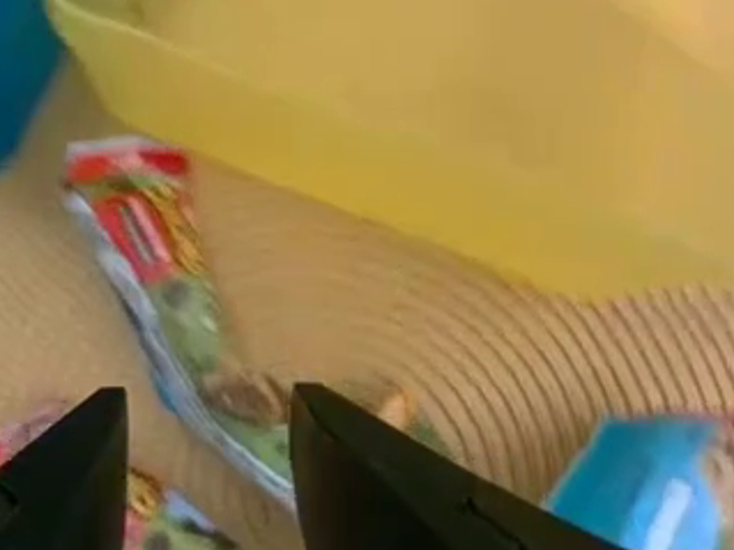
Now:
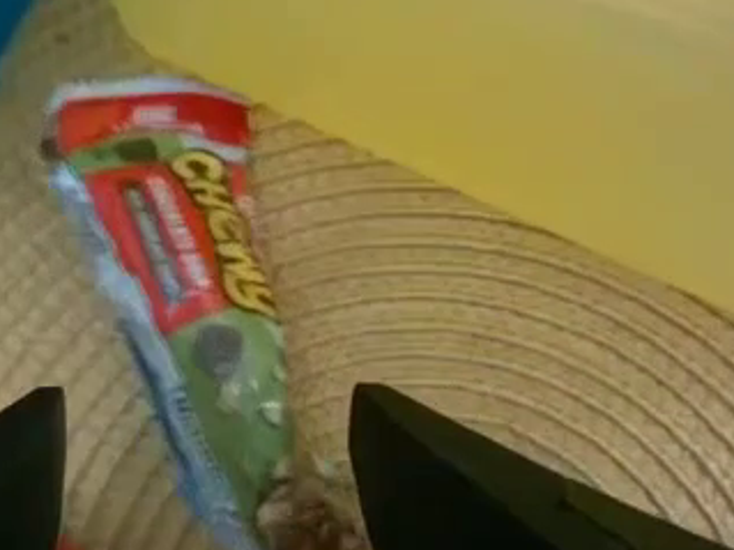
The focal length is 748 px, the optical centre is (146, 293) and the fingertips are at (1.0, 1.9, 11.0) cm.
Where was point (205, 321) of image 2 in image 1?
[169, 279]
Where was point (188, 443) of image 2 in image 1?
[158, 349]
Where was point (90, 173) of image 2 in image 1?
[94, 199]
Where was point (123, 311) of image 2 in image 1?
[117, 279]
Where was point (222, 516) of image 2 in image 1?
[180, 390]
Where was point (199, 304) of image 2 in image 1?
[165, 272]
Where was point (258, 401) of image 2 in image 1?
[202, 320]
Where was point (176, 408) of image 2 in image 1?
[151, 332]
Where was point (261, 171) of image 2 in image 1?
[195, 190]
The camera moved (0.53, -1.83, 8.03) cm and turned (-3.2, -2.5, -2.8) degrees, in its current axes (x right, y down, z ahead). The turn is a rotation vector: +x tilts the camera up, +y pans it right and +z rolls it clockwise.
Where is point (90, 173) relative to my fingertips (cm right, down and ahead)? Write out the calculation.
Same point in image 1: (94, 199)
Lens distortion: small
Without the rotation = (94, 199) rotated by (3.2, 2.5, 2.8) degrees = (132, 155)
Parallax in x = 132 - 90 = 42 px
Pixels from centre = 132 - 146 = -14 px
Depth = (focal length * move right - pixels from centre * move ahead) / parallax = (748 * 0.53 - (-14) * 8.03) / 42 = (396.44 - (-112.42)) / 42 = 508.86 / 42 = 12.1 cm
Right of the camera = (x - centre x) * depth / focal length = (90 - 146) * 12.1 / 748 = -0.9 cm
Down from the camera = (y - centre y) * depth / focal length = (173 - 293) * 12.1 / 748 = -1.9 cm
From the fingertips = (right, down, depth) - fingertips = (-0.9, -1.9, 12.1) - (1.0, 1.9, 11.0) = (-1.9, -3.8, 1.1) cm
Would closing now pinch that exact spot? no
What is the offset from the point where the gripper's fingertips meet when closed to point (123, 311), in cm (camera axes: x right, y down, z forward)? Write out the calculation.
Same point in image 1: (117, 279)
Lens distortion: small
Without the rotation = (117, 279) rotated by (3.2, 2.5, 2.8) degrees = (151, 237)
Parallax in y = 237 - 311 = -74 px
Pixels from centre = 237 - 293 = -56 px
Depth = (focal length * move down - pixels from centre * move ahead) / parallax = (748 * (-1.83) - (-56) * 8.03) / (-74) = (-1368.84 - (-449.68)) / (-74) = -919.16 / (-74) = 12.4 cm
Right of the camera = (x - centre x) * depth / focal length = (123 - 146) * 12.4 / 748 = -0.4 cm
Down from the camera = (y - centre y) * depth / focal length = (311 - 293) * 12.4 / 748 = 0.3 cm
From the fingertips = (right, down, depth) - fingertips = (-0.4, 0.3, 12.4) - (1.0, 1.9, 11.0) = (-1.4, -1.6, 1.4) cm
Would closing now pinch that exact spot? no
